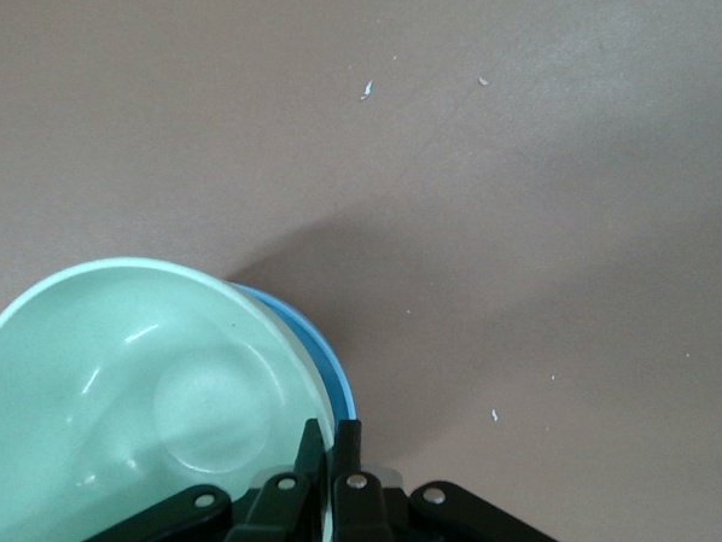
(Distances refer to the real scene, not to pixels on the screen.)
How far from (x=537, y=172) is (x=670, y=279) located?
0.086m

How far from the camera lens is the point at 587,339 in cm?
23.7

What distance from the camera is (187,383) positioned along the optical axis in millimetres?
199

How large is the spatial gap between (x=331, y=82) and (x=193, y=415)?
0.552 ft

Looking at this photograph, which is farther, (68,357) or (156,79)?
(156,79)

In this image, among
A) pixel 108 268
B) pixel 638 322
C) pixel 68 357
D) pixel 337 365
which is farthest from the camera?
pixel 638 322

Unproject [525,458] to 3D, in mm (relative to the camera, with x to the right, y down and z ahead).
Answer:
(87, 99, 244)

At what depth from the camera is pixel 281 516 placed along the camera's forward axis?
10.2cm

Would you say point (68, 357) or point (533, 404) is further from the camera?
point (533, 404)

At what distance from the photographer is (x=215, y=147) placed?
0.239 metres

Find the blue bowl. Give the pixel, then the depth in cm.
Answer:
[327,360], 21.2 cm

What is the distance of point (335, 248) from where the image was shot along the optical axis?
241 millimetres

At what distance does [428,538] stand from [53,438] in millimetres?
152

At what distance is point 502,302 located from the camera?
0.238 metres

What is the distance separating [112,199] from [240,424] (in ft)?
0.457

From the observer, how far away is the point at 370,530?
3.58 inches

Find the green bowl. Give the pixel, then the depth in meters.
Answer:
(132, 382), 0.195 meters

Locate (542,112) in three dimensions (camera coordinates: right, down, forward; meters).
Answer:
(0.089, -0.077, 0.226)

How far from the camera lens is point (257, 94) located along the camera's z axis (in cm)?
23.4
